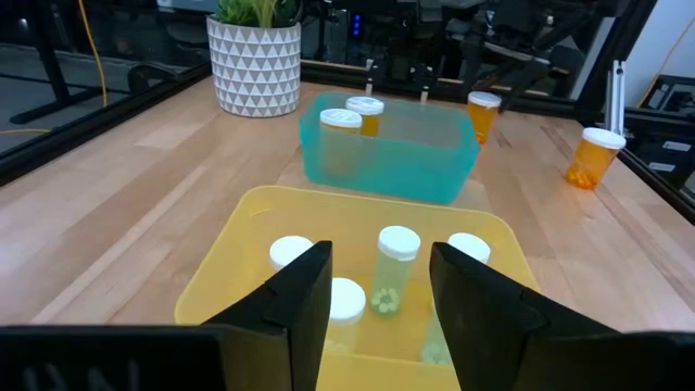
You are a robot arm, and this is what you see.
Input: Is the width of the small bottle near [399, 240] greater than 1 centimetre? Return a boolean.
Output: true
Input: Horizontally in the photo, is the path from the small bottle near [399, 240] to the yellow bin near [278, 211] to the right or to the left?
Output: left
